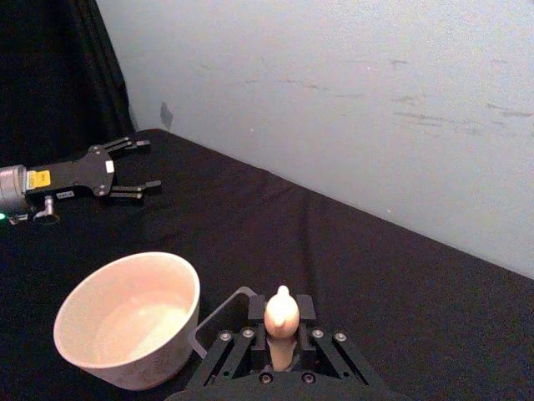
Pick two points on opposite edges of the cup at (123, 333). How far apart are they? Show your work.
Physical size ≈ 12.7 cm
Endpoints: (101, 379), (163, 253)
Apparent size = √((163 - 101)² + (379 - 253)²) = 140 px
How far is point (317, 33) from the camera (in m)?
0.435
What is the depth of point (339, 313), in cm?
35.8
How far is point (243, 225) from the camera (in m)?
0.501
